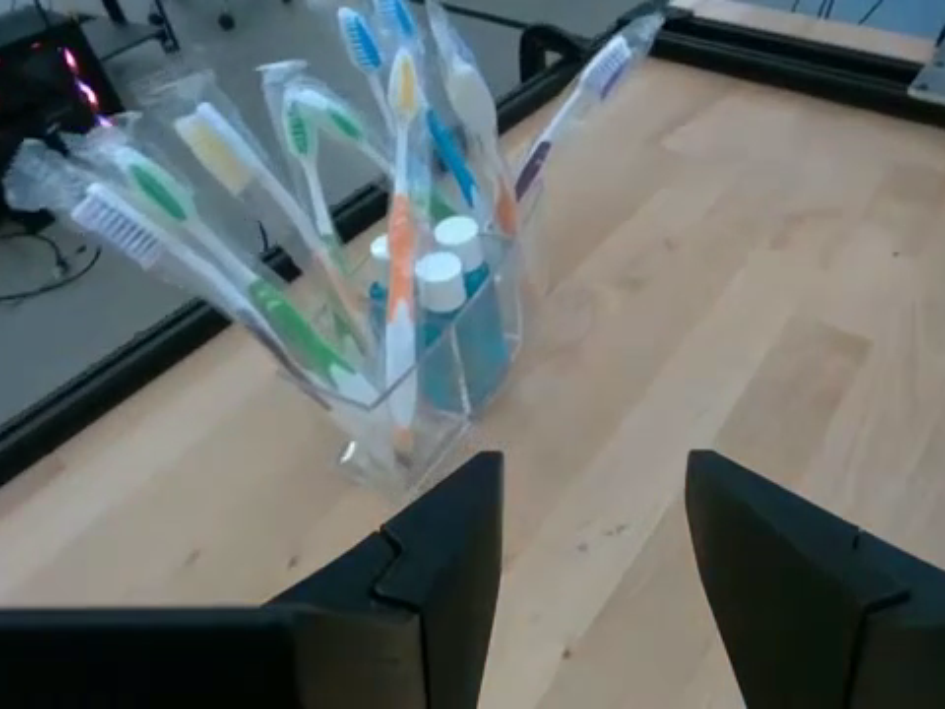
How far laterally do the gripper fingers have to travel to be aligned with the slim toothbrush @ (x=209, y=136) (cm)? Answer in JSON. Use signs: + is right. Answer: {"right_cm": -12.7}
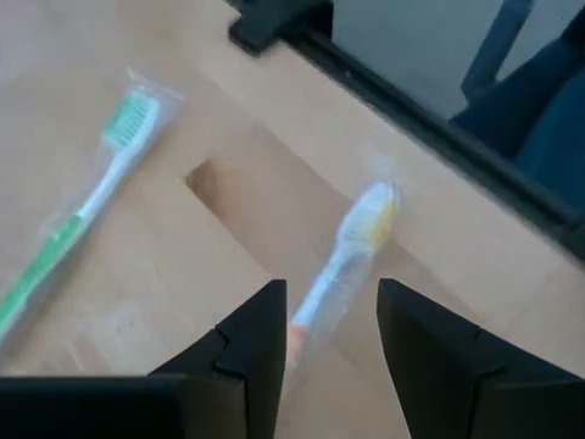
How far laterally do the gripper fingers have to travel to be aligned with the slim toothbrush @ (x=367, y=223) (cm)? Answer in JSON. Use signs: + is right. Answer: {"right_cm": 1.9}
